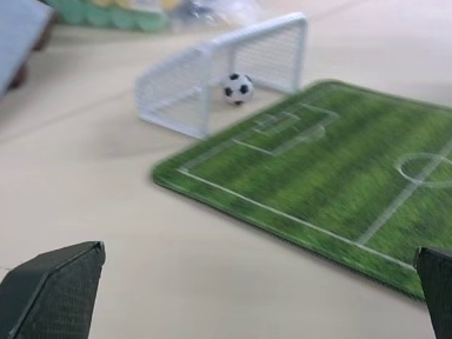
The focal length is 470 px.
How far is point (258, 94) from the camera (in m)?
0.349
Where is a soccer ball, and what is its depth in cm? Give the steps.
Location: (237, 86)
Edges: (238, 73), (238, 105)
Apparent size = 105 - 73 = 32 px
Real size: about 2.4 cm
Distance = focal length * real size / apparent size = 470 * 2.4 / 32 = 35.2 cm
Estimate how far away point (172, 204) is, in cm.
23.0
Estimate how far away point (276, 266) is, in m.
0.195
